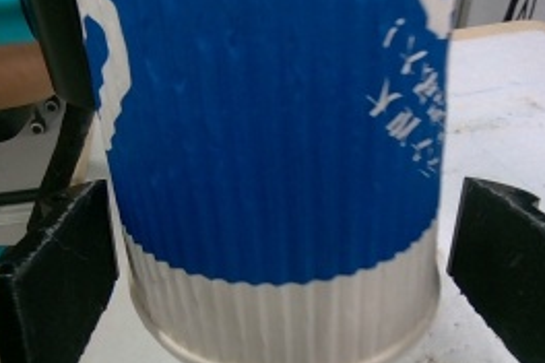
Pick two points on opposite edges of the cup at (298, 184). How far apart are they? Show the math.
Physical size ≈ 6.2 cm
Edges: (114, 184), (438, 184)
Size in pixels = 438 - 114 = 324 px
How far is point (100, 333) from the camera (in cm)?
23.0
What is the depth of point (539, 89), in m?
0.399
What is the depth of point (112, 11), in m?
0.070
